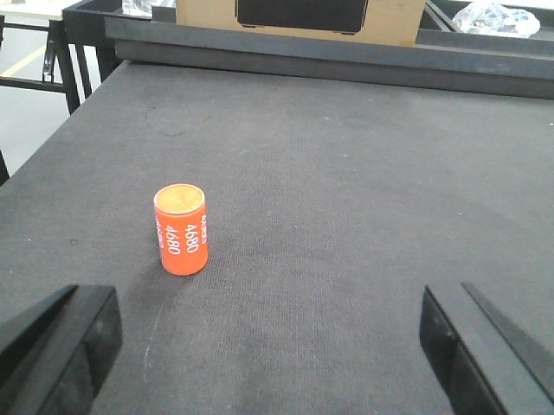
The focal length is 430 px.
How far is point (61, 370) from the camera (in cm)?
7.9
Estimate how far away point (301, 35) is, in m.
0.825
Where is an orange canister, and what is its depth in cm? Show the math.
Pixel: (179, 203)
Opposite edges: (179, 184), (183, 275)
Size in pixels = sqrt((183 - 179)^2 + (275 - 184)^2) = 91 px
Actual size ≈ 8.8 cm
Depth = focal length * actual size / size in pixels = 430 * 8.8 / 91 = 41.6 cm
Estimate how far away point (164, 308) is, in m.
0.387
